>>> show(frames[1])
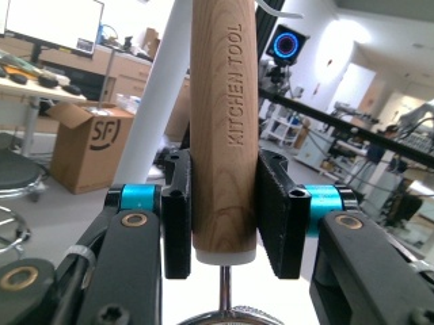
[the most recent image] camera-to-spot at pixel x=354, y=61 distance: 16.8 ft.
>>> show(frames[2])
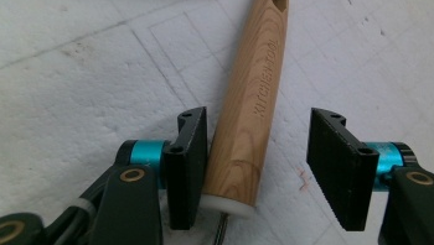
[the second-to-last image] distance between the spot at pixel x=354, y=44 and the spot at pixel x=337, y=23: 1.5 ft.
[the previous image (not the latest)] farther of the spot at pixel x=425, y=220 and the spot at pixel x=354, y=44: The spot at pixel x=354, y=44.
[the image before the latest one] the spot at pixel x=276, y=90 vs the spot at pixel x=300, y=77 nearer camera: The spot at pixel x=276, y=90.
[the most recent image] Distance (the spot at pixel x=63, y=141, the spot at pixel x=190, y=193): 0.2 ft.
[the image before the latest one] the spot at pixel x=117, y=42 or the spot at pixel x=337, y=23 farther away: The spot at pixel x=337, y=23.
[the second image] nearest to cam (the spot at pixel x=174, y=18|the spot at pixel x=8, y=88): The spot at pixel x=8, y=88.
